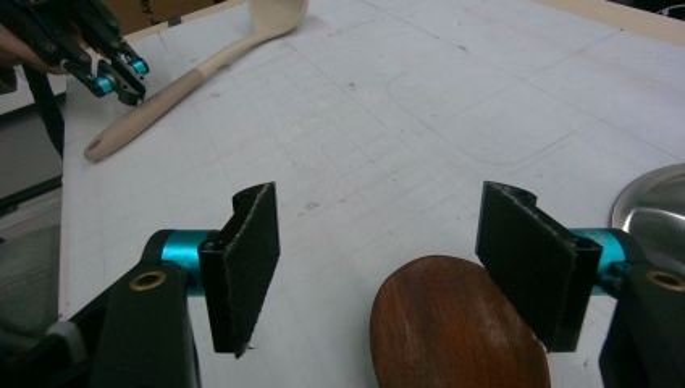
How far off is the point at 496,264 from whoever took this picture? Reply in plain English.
Around 0.094 metres.

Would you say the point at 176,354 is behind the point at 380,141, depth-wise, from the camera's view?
nope

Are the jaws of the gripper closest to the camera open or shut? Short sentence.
The jaws are open.

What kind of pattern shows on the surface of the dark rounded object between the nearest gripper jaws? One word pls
grain

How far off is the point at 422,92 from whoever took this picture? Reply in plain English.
Its depth is about 0.299 metres.

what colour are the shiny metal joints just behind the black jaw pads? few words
bright teal blue

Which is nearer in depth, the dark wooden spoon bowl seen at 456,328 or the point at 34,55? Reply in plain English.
the dark wooden spoon bowl seen at 456,328

